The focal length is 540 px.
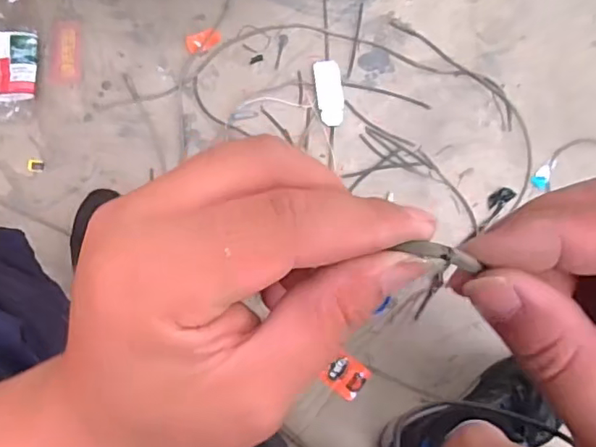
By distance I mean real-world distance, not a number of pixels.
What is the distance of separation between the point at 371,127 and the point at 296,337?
667 mm

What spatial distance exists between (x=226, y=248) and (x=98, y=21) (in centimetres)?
75.2

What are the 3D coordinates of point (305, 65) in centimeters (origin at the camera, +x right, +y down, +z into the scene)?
(0.9, -22.6, 77.3)

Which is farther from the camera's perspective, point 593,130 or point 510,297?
point 593,130

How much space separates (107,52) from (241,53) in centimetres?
19.5

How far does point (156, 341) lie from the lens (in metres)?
0.13

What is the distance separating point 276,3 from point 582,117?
18.36 inches

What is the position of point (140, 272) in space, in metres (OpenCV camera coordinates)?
(-0.037, 0.012, 0.124)

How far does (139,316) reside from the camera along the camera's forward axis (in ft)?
0.41

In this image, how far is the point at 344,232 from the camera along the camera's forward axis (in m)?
0.14

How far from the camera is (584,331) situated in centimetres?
15.1

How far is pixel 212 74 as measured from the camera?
0.77 m

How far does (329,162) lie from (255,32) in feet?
0.71

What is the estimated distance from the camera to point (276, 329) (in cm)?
14.3

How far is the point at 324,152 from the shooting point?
0.77m

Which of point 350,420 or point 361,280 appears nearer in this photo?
point 361,280

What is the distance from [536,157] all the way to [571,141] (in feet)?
0.18

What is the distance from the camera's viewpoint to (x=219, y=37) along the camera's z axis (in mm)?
762

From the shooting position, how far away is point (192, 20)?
0.76 m

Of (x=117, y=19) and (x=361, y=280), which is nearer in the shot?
(x=361, y=280)

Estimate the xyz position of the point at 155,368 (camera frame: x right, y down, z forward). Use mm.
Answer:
(-35, 36, 131)
